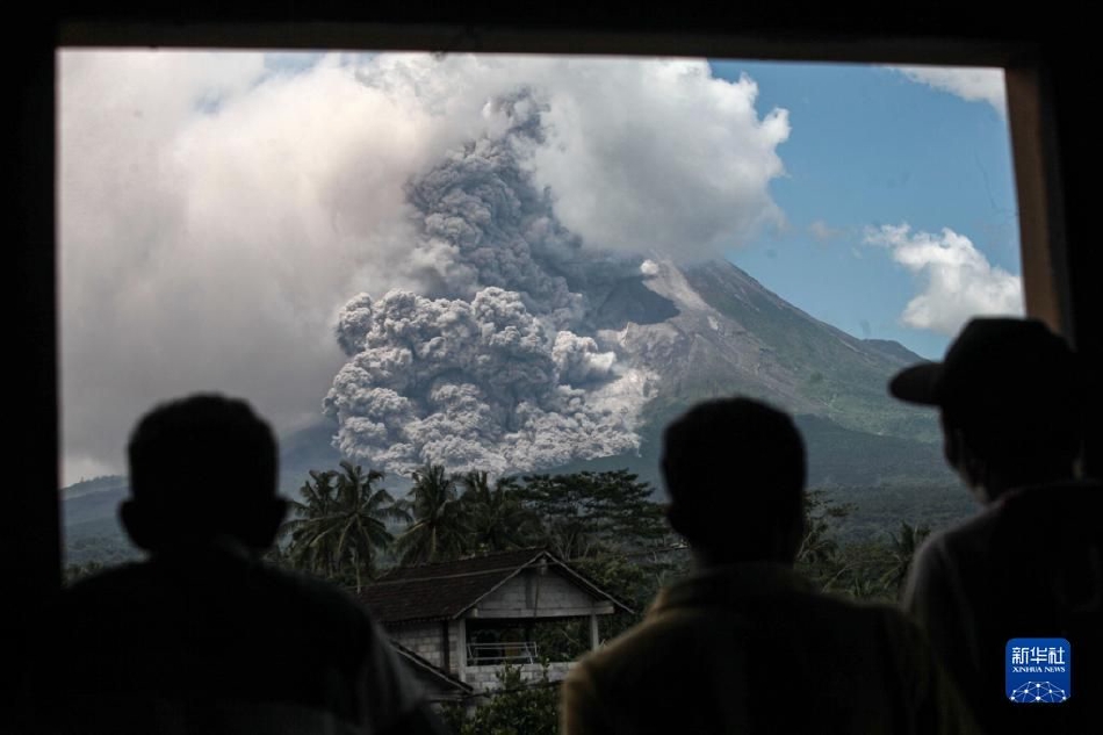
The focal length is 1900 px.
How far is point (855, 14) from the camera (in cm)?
247.9
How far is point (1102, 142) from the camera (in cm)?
249.3
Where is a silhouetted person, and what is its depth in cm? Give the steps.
Location: (754, 611)
Edge pixels: (663, 444), (830, 729)
Size in the image = √((830 - 663)² + (729 - 444)²) = 330 px
Actual size ≈ 41.6 cm
Distance from the camera = focal length × actual size / size in the image = 1900 × 41.6 / 330 = 239.5 cm
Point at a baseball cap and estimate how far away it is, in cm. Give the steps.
Location: (995, 370)
Edge pixels: (888, 384), (1074, 359)
Size in the image = √((1074 - 888)² + (384 - 359)²) = 188 px
Actual size ≈ 24.1 cm
Distance from the camera = focal length × actual size / size in the image = 1900 × 24.1 / 188 = 243.6 cm
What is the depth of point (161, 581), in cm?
238.5
